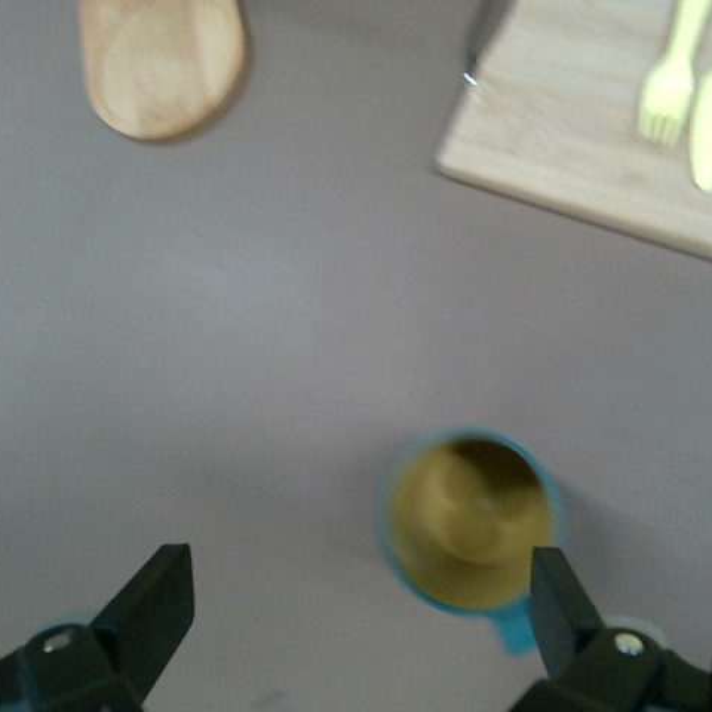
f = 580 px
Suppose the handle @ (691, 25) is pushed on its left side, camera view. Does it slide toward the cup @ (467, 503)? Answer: no
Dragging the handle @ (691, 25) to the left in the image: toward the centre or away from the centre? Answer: toward the centre
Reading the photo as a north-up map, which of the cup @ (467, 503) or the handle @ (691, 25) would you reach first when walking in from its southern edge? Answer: the cup
